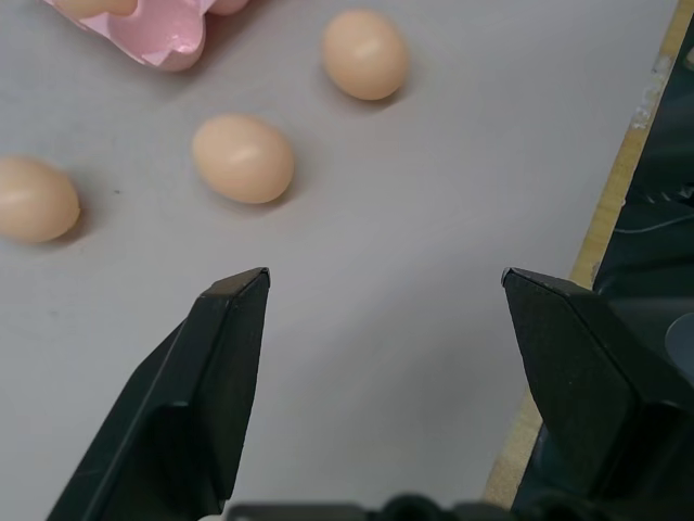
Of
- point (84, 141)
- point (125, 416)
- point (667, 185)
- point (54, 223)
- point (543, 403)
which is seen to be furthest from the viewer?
point (667, 185)

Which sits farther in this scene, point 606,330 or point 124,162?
point 124,162

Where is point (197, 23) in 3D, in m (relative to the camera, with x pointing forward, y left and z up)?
(0.220, 0.079, 0.127)

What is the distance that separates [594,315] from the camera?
0.244 feet

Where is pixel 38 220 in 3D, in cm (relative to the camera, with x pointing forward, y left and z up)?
(18.6, 13.7, 1.9)

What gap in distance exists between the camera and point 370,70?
0.201 metres

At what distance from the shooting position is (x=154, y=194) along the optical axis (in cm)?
21.0

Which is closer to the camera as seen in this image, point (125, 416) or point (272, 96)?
point (125, 416)

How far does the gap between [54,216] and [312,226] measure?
4.57 inches

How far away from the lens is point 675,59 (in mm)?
213

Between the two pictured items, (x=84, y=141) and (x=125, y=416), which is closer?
(x=125, y=416)

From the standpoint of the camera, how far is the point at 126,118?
229 mm

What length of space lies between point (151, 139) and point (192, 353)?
0.193 metres

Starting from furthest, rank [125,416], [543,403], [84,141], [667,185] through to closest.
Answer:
1. [667,185]
2. [84,141]
3. [543,403]
4. [125,416]

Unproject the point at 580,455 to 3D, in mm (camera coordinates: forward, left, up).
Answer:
(72, -40, -32)

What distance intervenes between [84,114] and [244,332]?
0.218 m

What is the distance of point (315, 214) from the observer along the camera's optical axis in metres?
0.198

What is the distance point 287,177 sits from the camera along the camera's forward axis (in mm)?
191

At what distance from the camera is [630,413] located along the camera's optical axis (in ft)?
0.199

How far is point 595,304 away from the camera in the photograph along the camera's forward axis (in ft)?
0.252

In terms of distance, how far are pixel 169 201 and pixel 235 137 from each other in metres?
0.055

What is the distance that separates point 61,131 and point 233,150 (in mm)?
123

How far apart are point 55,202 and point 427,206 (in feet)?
0.550
